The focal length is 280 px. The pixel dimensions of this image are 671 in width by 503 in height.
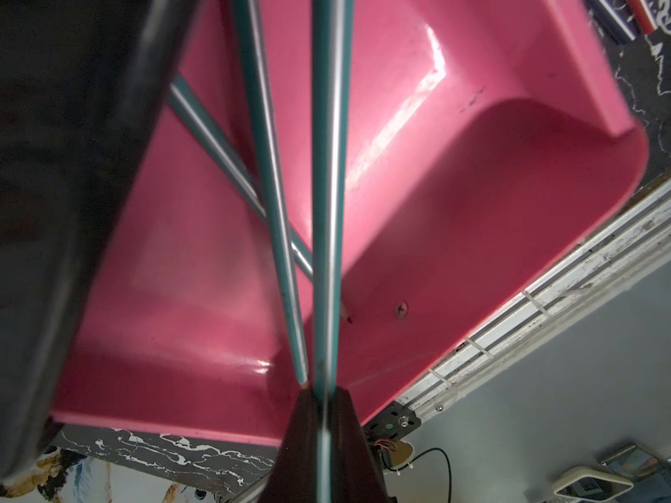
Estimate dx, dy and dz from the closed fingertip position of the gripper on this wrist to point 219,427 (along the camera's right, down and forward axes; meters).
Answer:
(-0.047, 0.023, 0.026)

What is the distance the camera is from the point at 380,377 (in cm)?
12.1

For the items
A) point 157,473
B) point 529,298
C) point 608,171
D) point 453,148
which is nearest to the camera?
point 608,171

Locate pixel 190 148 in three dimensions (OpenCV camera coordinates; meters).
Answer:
(-0.039, -0.026, 0.074)

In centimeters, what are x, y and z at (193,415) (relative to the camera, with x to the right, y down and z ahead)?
(-6.0, 6.5, 11.8)

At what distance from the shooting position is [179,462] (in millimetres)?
405

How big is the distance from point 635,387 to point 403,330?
514 millimetres

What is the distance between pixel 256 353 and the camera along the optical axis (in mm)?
133

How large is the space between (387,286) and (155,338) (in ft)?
0.32

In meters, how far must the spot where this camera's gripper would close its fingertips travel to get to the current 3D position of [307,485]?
0.04

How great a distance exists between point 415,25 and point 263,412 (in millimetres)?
157

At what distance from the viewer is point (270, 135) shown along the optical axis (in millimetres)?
73

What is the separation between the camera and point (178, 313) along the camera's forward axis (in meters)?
0.11

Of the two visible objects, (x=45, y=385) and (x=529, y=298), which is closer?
(x=45, y=385)

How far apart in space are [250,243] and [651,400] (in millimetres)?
634

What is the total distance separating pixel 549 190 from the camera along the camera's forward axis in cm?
8.9

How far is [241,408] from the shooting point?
13.2 centimetres

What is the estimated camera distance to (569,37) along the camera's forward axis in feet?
0.20

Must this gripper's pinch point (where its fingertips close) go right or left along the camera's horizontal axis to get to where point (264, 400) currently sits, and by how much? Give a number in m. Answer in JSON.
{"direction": "left", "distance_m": 0.033}

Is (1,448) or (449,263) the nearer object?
(1,448)

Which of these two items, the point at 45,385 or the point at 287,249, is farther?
the point at 287,249

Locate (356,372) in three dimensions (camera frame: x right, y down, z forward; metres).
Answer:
(0.009, 0.052, 0.131)

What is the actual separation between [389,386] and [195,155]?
105 millimetres

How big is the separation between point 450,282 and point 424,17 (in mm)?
80

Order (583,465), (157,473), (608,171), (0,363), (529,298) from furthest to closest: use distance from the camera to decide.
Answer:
(583,465)
(157,473)
(529,298)
(608,171)
(0,363)

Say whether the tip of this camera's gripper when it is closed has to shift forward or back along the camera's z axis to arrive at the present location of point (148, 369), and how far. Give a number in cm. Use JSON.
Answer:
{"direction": "forward", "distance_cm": 1.8}

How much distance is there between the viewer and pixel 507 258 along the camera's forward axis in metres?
0.09
